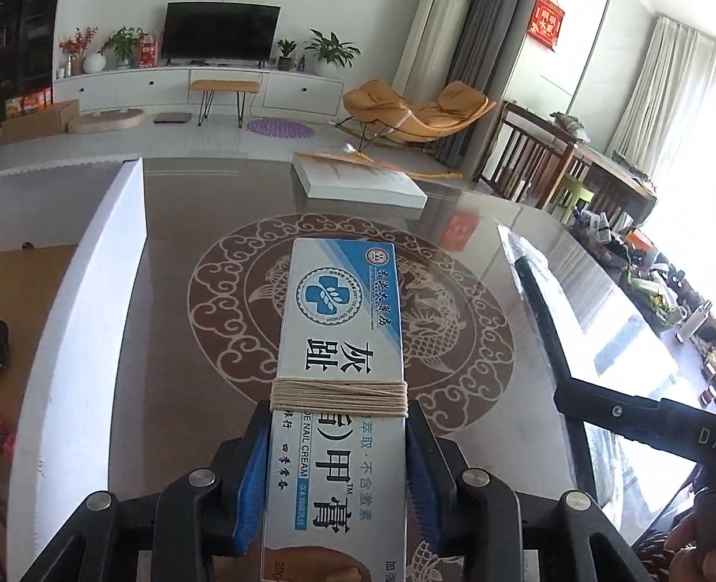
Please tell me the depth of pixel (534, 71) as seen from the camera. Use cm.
211.3 cm
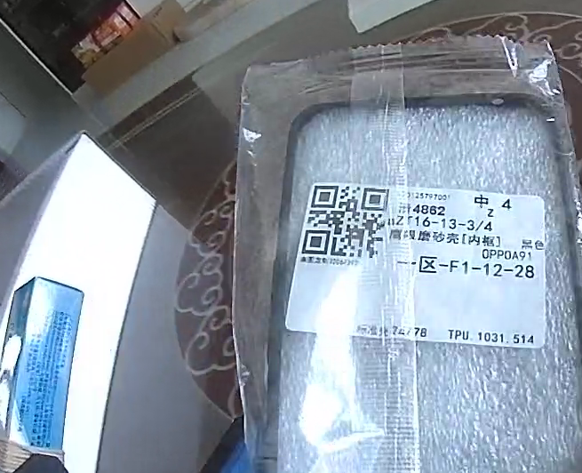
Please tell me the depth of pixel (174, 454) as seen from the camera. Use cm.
31.4 cm
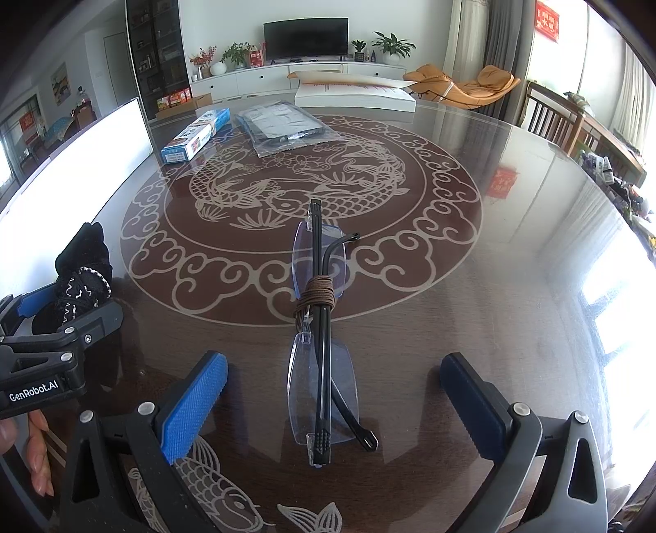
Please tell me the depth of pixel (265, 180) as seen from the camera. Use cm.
20.9 cm
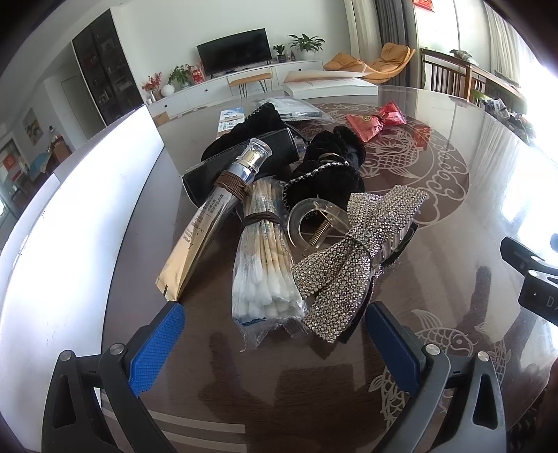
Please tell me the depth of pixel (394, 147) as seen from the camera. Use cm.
22.1 cm
